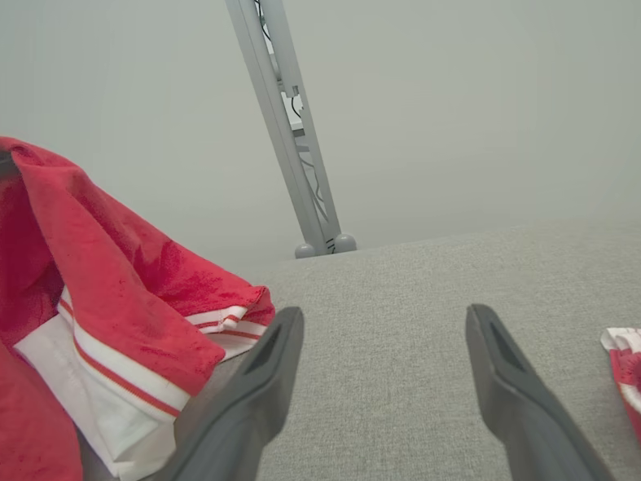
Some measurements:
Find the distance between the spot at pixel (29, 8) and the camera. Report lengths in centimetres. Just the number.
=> 63.0
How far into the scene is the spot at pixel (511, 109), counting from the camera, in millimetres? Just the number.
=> 616
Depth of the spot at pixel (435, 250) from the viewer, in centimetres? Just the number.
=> 38.8
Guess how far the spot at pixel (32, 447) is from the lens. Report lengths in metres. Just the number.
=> 0.213
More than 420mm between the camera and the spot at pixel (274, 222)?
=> Yes.
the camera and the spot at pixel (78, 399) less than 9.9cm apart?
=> No.
